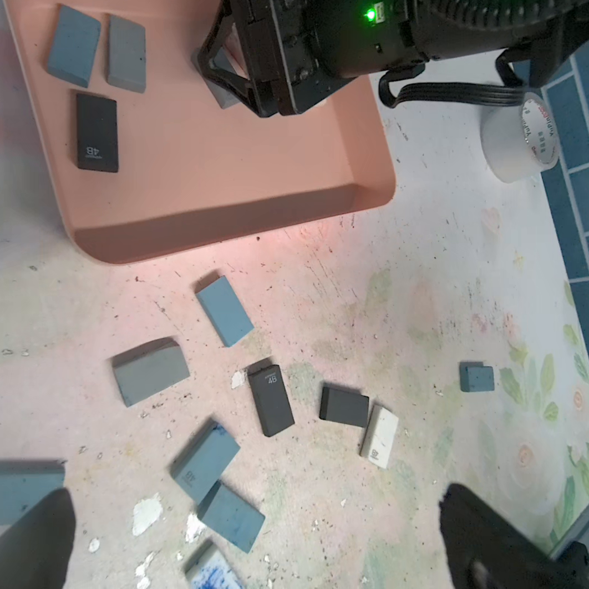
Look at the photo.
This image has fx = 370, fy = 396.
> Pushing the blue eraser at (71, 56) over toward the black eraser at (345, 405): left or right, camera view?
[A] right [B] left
[A] right
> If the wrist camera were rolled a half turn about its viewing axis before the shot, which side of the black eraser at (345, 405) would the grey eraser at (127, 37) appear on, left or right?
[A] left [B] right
[B] right
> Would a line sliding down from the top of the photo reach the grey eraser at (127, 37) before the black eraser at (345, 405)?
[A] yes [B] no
[A] yes
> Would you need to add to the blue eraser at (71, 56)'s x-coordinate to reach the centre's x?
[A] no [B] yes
[B] yes
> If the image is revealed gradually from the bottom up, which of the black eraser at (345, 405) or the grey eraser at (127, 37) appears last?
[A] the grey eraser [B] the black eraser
[A] the grey eraser
